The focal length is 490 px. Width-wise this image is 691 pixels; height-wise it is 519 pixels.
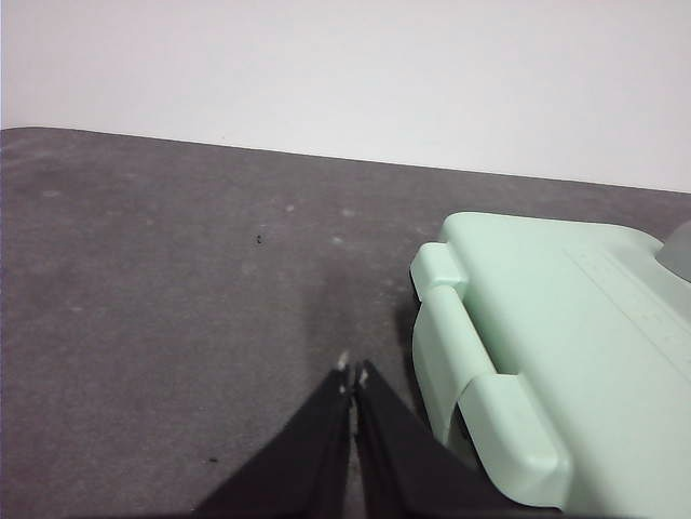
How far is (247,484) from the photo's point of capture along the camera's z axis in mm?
72

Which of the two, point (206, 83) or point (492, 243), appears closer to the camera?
point (492, 243)

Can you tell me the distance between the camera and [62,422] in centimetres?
25.7

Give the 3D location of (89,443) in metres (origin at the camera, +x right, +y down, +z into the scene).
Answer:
(-0.133, 0.093, 0.249)

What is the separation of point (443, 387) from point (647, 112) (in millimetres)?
691

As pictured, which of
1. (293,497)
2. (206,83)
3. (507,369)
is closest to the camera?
(293,497)

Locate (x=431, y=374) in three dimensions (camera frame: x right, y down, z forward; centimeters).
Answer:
(4.2, 6.2, 26.7)

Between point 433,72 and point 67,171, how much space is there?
471 millimetres

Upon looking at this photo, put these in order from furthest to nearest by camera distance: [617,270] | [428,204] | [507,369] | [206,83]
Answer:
[206,83] → [428,204] → [617,270] → [507,369]

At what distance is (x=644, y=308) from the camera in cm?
26.4

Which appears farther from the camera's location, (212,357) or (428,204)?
(428,204)

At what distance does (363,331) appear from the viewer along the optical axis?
0.362m

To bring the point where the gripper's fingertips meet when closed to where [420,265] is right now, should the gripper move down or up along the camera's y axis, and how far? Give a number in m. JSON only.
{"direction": "up", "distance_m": 0.026}

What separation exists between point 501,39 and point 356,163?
0.831 feet

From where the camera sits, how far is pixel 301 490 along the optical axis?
0.071 metres

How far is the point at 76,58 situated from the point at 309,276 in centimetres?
45.8

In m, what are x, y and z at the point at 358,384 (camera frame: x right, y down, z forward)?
(0.001, 0.027, 0.105)

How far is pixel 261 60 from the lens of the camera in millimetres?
644

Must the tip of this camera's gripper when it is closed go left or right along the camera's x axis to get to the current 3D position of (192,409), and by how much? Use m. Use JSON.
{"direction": "left", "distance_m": 0.091}

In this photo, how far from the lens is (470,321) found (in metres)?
0.262

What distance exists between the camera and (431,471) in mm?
74

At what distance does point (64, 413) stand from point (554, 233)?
321 millimetres

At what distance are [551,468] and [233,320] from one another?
235mm

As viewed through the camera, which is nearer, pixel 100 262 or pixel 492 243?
pixel 492 243

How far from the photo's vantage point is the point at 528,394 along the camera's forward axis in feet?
0.676

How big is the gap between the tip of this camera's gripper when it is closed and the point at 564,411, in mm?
111

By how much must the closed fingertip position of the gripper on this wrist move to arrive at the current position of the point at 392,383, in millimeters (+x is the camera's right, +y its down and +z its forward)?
(24, 50, 195)
